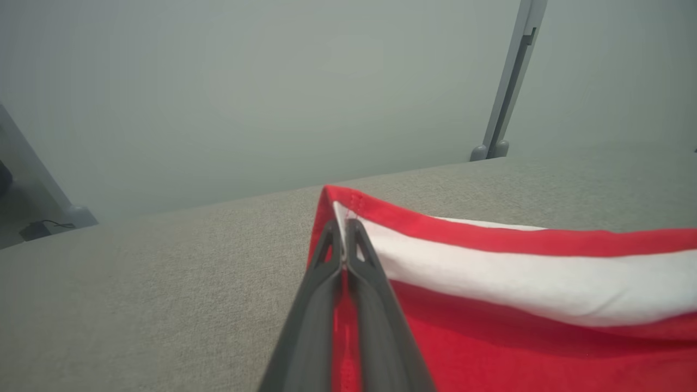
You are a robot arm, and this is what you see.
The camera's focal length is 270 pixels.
depth from camera for point column 420, row 179
(in metres) Reply in plain English. -> Point column 420, row 179 sits about 0.325 m away.
Depth-wise, which is further back, point column 393, row 72 or point column 293, row 40? Reply in plain English. -> Point column 393, row 72 is further away.
what is distance of point column 104, row 332 to the camera
(in metres) Reply in plain English. -> Point column 104, row 332 sits about 0.174 m away.
